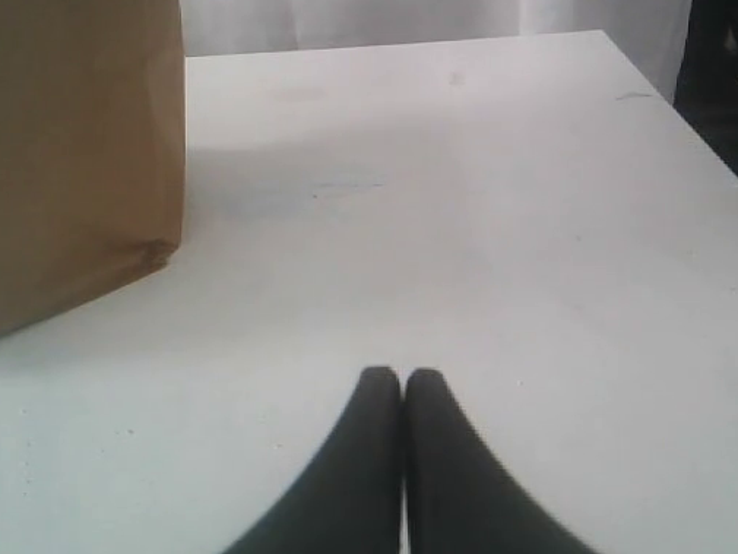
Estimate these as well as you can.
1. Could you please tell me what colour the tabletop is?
The tabletop is white.
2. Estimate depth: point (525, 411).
33.0 centimetres.
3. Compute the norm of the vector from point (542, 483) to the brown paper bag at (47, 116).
28.0 centimetres.
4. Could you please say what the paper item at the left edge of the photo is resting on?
It is resting on the table.
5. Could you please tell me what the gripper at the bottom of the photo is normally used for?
A gripper is normally used for grasping and holding objects.
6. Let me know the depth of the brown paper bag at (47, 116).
34.7 centimetres.
